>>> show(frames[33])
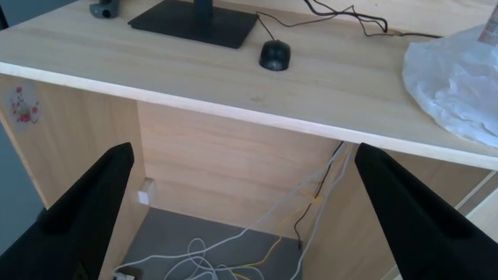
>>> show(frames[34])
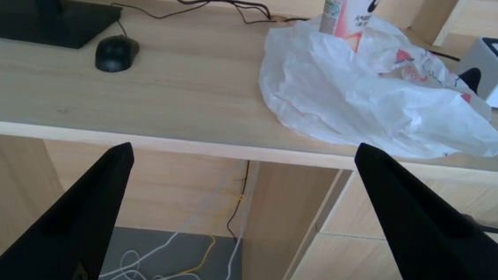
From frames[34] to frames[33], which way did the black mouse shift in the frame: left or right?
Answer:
right
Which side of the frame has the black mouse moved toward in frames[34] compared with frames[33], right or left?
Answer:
left
